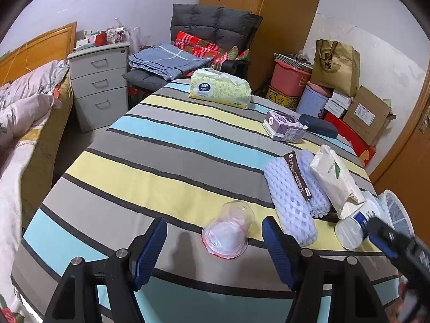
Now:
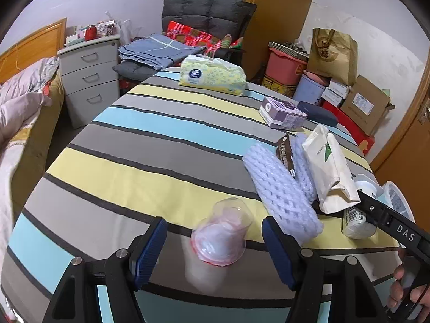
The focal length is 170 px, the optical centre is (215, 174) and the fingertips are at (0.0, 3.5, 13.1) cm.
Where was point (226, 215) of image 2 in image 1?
[232, 215]
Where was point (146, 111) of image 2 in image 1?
[159, 122]
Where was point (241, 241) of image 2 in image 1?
[244, 238]
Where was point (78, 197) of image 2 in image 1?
[99, 197]
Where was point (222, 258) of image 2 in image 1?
[228, 252]
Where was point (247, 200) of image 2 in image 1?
[251, 204]
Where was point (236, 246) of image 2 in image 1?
[240, 242]
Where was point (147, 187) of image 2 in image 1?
[163, 190]
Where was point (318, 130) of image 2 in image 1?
[323, 150]
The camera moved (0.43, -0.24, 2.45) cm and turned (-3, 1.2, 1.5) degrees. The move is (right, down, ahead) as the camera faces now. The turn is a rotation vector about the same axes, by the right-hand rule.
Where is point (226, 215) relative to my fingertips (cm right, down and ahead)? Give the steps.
In image 1: (232, 215)
Lens distortion: small
Corrected for the turn = (232, 215) rotated by (3, -1.2, -1.5) degrees = (229, 205)
Shift in y = 205 − 215 = -10 px
Pixels from centre = 205 − 174 = 31 px
Depth = (focal length × move down − pixels from centre × move ahead) ÷ shift = (170 × (-0.24) − 31 × 2.45) ÷ (-10) = (-40.8 − 75.95) ÷ (-10) = -116.75 ÷ (-10) = 11.7 cm
Right of the camera = (x − centre x) × depth ÷ focal length = (226 − 215) × 11.7 ÷ 170 = 0.8 cm
Down from the camera = (y − centre y) × depth ÷ focal length = (215 − 174) × 11.7 ÷ 170 = 2.8 cm
From the fingertips = (right, down, depth) − fingertips = (0.8, 2.8, 11.7) − (0.0, 3.5, 13.1) = (0.8, -0.7, -1.4) cm
Between the fingers? yes
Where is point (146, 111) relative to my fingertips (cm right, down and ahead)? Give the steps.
In image 1: (159, 122)
Lens distortion: too large to triangulate
Estimated depth ≈ 22.1 cm
Right of the camera ≈ -10.2 cm
Down from the camera ≈ -9.1 cm
From the fingertips = (right, down, depth) − fingertips = (-10.2, -9.1, 22.1) − (0.0, 3.5, 13.1) = (-10.2, -12.6, 9.0) cm
Between the fingers? no
